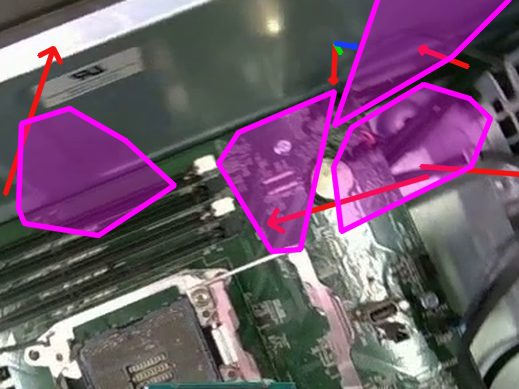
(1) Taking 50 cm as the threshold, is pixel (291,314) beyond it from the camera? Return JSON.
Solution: {"estimate": false}
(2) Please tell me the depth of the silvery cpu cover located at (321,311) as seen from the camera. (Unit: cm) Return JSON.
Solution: {"estimate_cm": 25.5}
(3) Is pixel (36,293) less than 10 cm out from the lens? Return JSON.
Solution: {"estimate": false}
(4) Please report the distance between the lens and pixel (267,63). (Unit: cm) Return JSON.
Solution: {"estimate_cm": 19.9}
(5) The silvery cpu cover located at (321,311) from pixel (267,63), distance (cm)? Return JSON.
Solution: {"estimate_cm": 12.0}
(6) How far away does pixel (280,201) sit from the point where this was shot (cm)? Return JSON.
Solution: {"estimate_cm": 26.1}
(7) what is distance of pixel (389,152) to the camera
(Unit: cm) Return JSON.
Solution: {"estimate_cm": 28.3}
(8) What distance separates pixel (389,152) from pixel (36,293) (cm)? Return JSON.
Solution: {"estimate_cm": 18.7}
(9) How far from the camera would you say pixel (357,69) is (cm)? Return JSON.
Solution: {"estimate_cm": 26.5}
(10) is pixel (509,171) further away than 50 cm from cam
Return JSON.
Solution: {"estimate": false}
